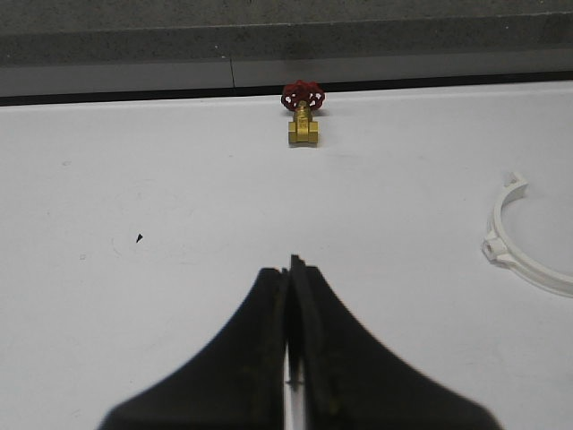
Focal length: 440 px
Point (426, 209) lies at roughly 17 inches from the camera.
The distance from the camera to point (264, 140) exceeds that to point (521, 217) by 4 inches.
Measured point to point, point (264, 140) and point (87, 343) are 11 inches apart.
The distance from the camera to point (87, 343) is 14 inches.
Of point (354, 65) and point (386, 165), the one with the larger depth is point (354, 65).
